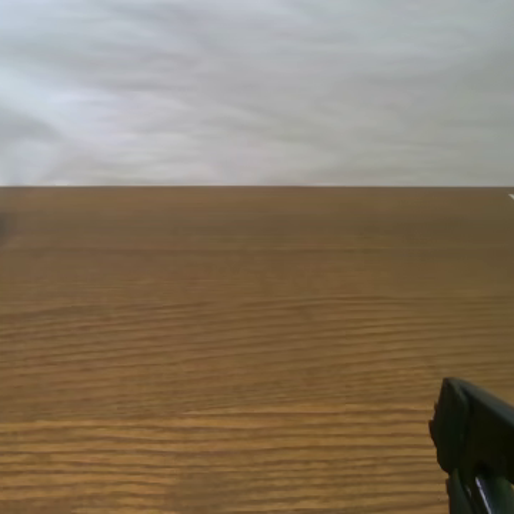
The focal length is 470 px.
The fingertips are 0.176 m off the tabletop.
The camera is 0.253 m above the tabletop.
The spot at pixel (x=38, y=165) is 0.028 m above the tabletop.
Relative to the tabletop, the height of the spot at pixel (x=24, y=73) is 0.141 m.
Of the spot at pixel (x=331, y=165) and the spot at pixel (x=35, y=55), the spot at pixel (x=35, y=55) is higher.
